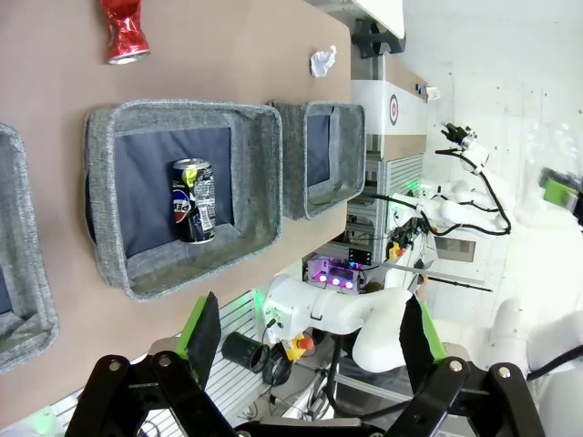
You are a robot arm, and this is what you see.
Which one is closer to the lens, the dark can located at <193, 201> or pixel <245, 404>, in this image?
the dark can located at <193, 201>
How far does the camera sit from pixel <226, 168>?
522 mm
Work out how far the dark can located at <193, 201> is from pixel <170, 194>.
40 mm
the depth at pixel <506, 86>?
2388 mm
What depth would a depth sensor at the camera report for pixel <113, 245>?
309 mm
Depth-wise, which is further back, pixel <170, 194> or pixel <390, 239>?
pixel <390, 239>
